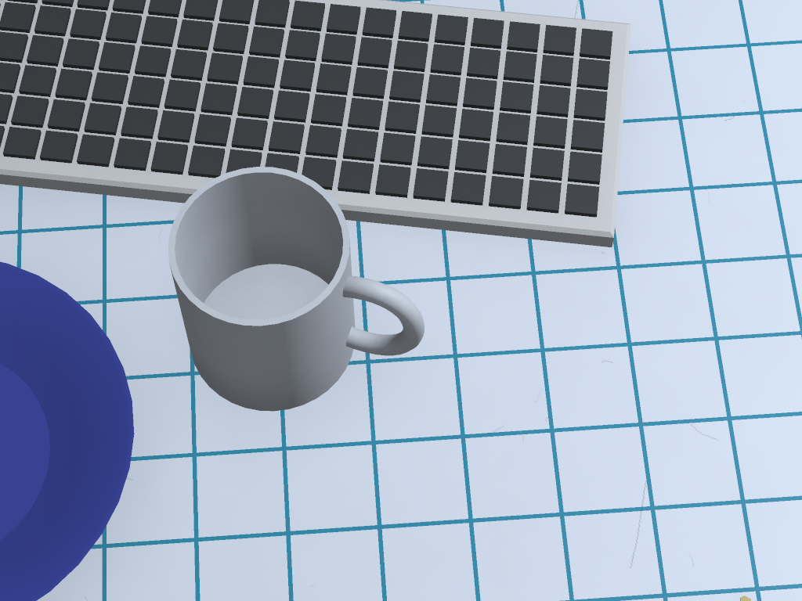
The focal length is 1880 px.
range the keyboard at (324, 106) to the point at (104, 367): 18.0cm
the mug at (272, 271) to the point at (749, 116) dist: 26.3cm
the point at (326, 305) depth value: 83.7cm
camera depth of the keyboard at (324, 106): 96.5cm
lens-to-point at (749, 116) distance: 98.1cm
depth to the point at (92, 428): 88.7cm
range to the mug at (272, 271): 93.6cm
